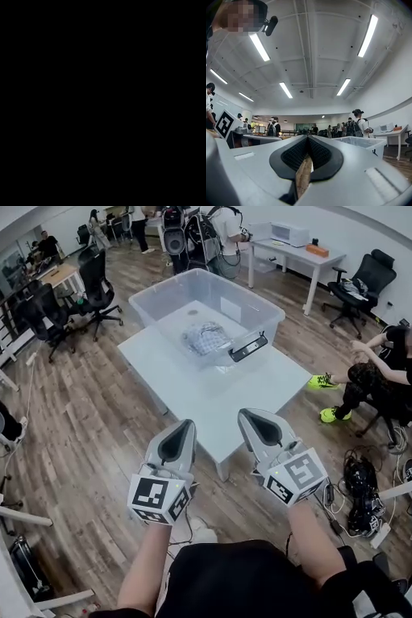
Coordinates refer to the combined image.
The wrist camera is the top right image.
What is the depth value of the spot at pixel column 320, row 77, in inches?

108.5in

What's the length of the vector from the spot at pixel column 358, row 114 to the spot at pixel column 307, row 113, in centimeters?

297.9cm

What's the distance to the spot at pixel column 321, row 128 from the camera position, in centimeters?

508.0cm

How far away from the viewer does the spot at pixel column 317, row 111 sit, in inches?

154.7in

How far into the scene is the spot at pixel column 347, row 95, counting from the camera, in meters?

3.582m

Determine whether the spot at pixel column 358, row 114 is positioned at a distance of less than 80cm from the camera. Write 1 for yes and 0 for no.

0

